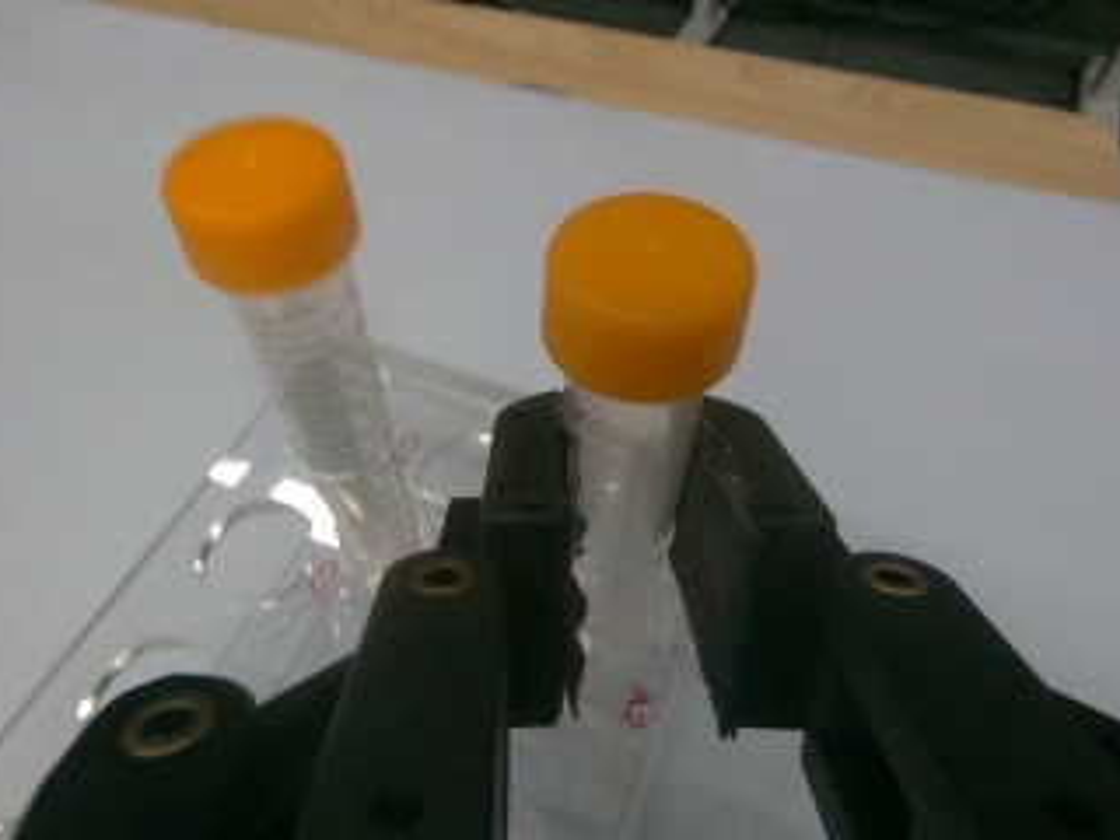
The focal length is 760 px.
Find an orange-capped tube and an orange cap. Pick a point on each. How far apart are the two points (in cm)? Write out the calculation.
Orange-capped tube: pixel (257, 194), depth ~ 8.4 cm
Orange cap: pixel (649, 267), depth ~ 6.1 cm
Offset across the image ~ 4.2 cm
Depth offset = 8.4 - 6.1 = 2.3 cm
Total distance = sqrt(offset across the image**2 + depth offset**2) = sqrt(4.2**2 + 2.3**2) = 4.8 cm
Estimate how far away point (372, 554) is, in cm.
13.1
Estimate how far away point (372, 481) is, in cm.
10.7
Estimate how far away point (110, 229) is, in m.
0.267
